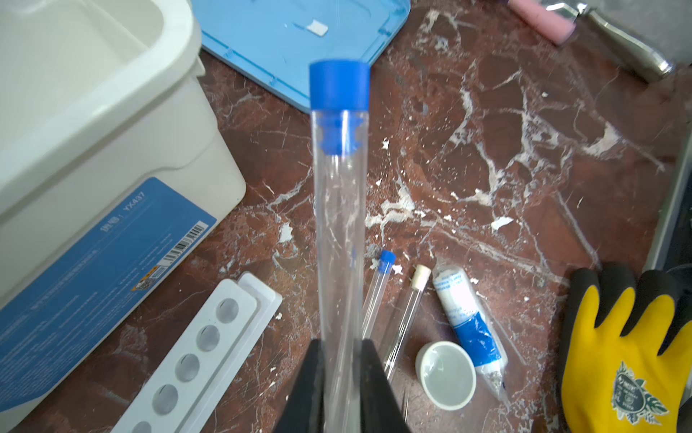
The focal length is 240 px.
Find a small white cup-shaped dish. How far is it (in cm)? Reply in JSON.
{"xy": [445, 370], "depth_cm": 21.2}
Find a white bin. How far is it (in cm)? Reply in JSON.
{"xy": [119, 169], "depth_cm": 12.9}
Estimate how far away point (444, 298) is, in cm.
22.8
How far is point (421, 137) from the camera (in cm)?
30.8
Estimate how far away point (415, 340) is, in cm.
23.7
